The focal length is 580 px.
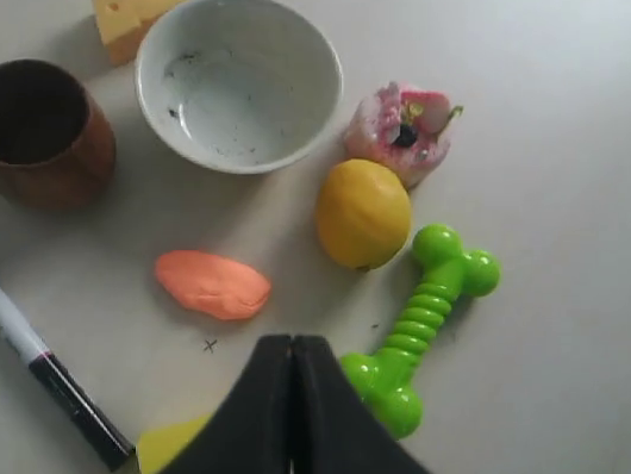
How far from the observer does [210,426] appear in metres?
0.082

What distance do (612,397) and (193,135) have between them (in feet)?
1.055

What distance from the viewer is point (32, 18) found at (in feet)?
1.315

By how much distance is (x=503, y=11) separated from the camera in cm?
47.2

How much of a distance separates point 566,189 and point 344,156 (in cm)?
16.3

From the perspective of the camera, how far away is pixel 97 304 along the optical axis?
0.352 metres

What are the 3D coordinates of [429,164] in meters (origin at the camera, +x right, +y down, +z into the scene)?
(0.074, -0.047, 0.384)

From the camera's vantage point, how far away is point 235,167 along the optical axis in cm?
33.4

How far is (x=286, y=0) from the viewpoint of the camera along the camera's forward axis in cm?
44.0

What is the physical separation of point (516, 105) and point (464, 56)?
0.054m

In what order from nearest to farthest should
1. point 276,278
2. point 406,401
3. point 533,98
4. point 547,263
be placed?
point 406,401, point 276,278, point 547,263, point 533,98

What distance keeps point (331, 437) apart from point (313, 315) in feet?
0.963

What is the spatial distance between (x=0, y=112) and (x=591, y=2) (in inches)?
17.76

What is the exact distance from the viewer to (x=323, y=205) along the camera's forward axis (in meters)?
0.357

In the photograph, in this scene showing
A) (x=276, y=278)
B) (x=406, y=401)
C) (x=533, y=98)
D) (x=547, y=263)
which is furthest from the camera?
(x=533, y=98)

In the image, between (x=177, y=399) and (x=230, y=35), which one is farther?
(x=230, y=35)

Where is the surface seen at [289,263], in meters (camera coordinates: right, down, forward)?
(-0.017, 0.017, 0.380)

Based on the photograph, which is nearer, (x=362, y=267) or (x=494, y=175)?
(x=362, y=267)

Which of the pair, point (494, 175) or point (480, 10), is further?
point (480, 10)

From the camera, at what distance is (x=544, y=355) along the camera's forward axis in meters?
0.393

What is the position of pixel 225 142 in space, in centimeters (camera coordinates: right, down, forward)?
(-6.0, -6.4, 39.0)

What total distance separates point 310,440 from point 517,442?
13.14 inches

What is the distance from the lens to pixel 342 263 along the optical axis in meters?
0.357
